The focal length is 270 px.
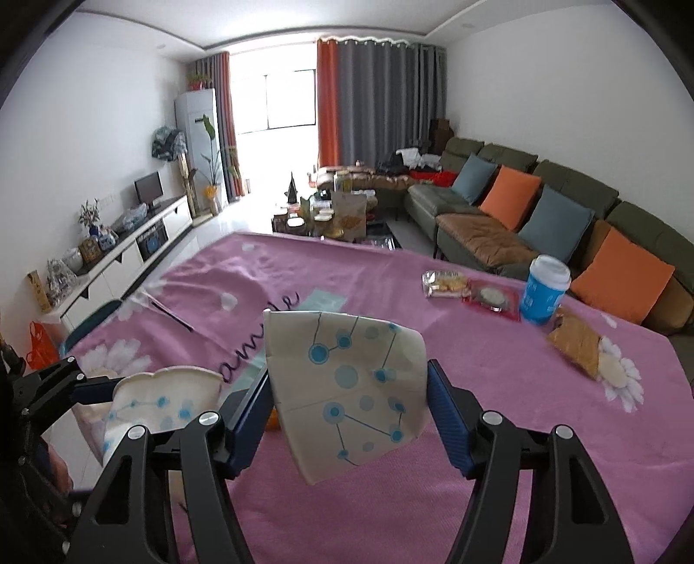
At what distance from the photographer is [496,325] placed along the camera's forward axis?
0.28 metres

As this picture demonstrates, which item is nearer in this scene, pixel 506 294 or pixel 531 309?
pixel 531 309

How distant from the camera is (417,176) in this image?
2436 millimetres

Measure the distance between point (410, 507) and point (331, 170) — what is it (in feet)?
10.26

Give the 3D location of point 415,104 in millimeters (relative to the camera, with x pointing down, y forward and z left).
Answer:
(-2778, 2961, -931)

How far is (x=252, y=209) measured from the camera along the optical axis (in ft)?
10.21

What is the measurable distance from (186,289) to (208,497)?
14.96 inches

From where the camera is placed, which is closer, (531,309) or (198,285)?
(531,309)

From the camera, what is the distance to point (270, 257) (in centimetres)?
41.9

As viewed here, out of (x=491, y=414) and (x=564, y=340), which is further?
(x=564, y=340)

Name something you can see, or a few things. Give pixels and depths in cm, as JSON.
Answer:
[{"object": "sofa", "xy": [486, 239], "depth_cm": 126.5}]

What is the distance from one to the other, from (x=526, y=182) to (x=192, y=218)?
11.292ft

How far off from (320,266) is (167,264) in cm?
233.1

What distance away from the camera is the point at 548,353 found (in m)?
0.24

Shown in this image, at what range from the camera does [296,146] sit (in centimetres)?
351.0

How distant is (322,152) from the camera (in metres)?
3.32

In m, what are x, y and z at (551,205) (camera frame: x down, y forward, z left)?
(-0.543, 1.132, -1.156)

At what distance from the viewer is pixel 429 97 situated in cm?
288.3
